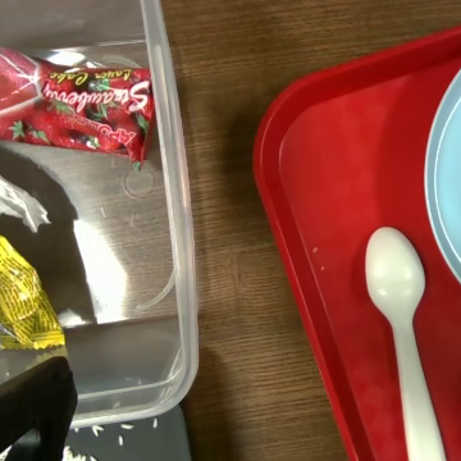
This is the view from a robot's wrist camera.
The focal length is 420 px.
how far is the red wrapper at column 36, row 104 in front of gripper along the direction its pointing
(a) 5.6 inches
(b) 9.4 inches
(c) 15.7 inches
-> a
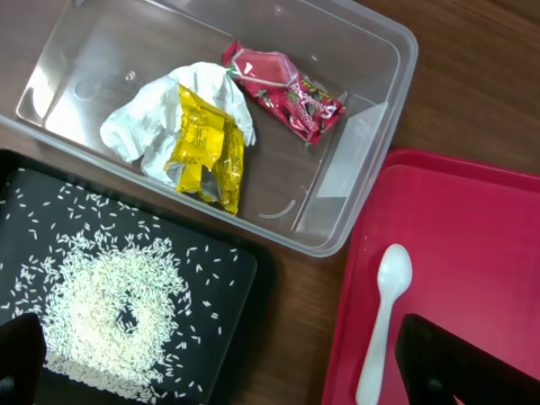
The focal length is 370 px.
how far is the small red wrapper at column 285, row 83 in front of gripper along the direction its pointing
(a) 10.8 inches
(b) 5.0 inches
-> a
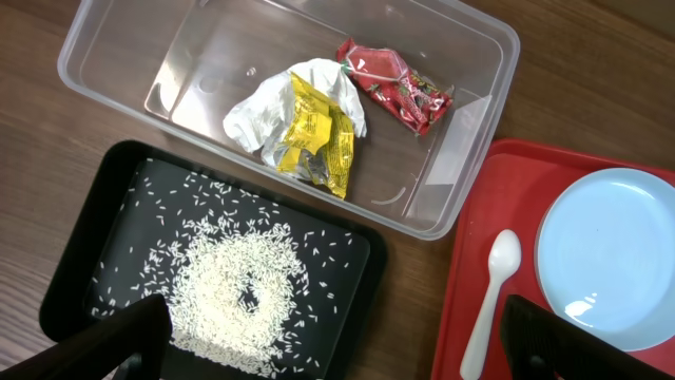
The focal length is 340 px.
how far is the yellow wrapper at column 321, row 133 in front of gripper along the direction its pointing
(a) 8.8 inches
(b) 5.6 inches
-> a
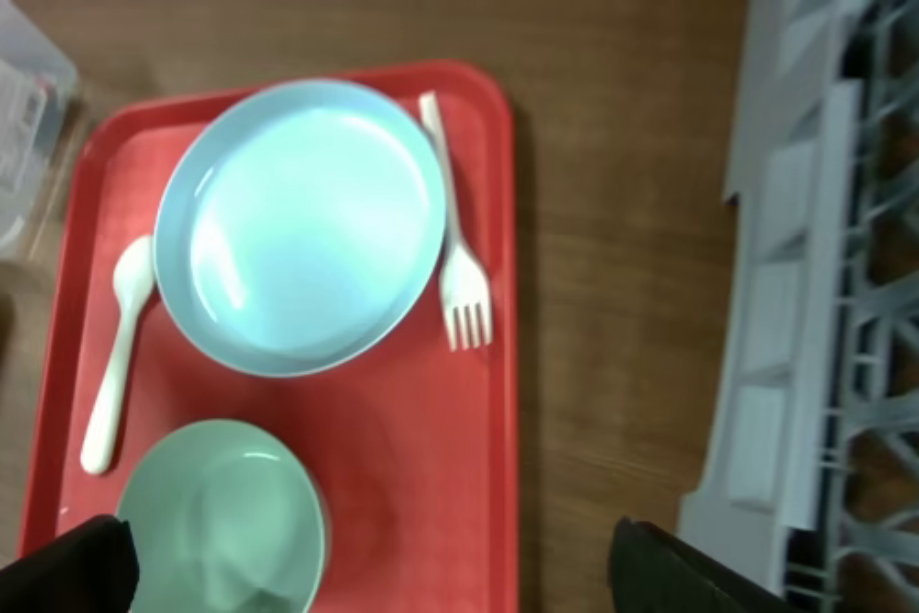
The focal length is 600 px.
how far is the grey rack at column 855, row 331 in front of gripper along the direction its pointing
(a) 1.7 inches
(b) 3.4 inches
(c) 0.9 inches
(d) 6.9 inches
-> d
